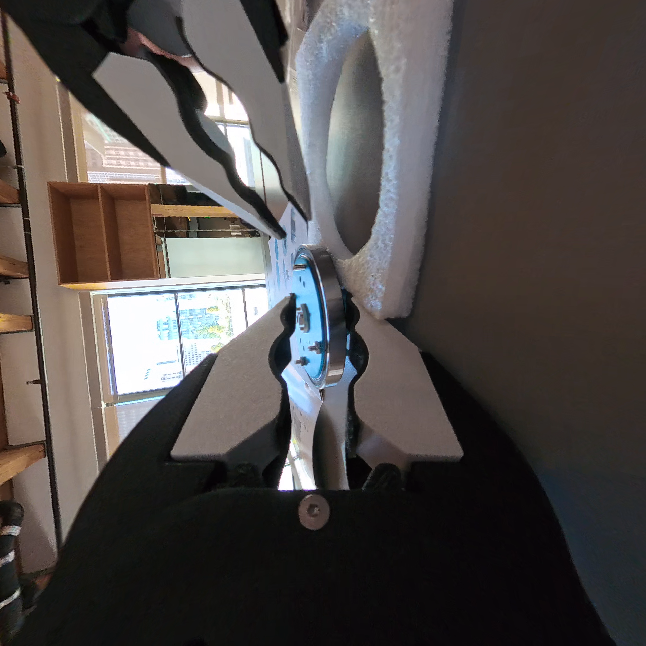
1. I'd like the distance from the camera to the point at x=449, y=184. Tell me briefly.
Maybe 0.08 meters.
2. What is the distance between the camera and the point at x=83, y=281? Tell me briefly.
Roughly 2.49 meters from the viewpoint.
3. Which is closer to where the photo was taken from, the point at x=425, y=566 or the point at x=228, y=237? Tell me briefly.
Going with the point at x=425, y=566.
4. What's the as-the-crow-flies distance from the point at x=82, y=229 to the point at x=74, y=502? Tell me briefly.
Around 2.73 meters.
5. distance camera the point at x=103, y=227
Tell me briefly.
About 2.59 meters from the camera.
6. Estimate depth: the point at x=74, y=502. Tell me briefly.
Roughly 2.68 meters.
